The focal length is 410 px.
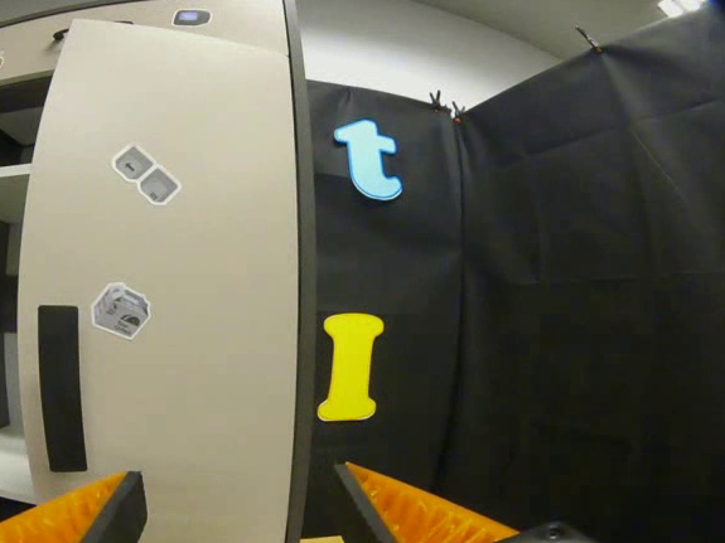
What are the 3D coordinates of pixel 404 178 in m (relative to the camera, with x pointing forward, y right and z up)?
(1.188, 0.136, 0.312)

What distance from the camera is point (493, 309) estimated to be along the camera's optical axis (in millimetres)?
1116

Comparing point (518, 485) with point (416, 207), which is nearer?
point (518, 485)

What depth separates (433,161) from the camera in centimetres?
124.9

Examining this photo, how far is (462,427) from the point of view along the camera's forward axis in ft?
3.653

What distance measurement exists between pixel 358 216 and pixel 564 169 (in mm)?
595

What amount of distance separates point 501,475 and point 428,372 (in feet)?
1.340

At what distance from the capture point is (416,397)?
1.120m

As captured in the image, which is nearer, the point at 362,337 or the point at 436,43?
the point at 362,337

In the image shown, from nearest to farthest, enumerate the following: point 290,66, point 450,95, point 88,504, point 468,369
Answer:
point 88,504
point 290,66
point 468,369
point 450,95

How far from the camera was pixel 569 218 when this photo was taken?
0.939m

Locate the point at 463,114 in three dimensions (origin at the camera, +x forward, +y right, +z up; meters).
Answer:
(1.316, 0.394, 0.615)

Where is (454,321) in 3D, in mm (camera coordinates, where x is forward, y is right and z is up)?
(1189, 282, -163)

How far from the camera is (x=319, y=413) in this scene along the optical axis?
1007 mm

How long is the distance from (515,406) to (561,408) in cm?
15.3

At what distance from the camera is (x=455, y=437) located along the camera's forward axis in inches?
44.14

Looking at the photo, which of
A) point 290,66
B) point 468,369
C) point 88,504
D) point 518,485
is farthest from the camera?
point 468,369

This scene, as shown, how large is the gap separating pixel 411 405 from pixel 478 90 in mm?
1395

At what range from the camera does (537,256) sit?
1017mm

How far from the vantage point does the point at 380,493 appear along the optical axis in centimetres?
12.0

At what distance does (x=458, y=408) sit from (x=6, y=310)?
3.898 feet

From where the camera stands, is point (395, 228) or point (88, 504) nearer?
point (88, 504)

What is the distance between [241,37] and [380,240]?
764 mm
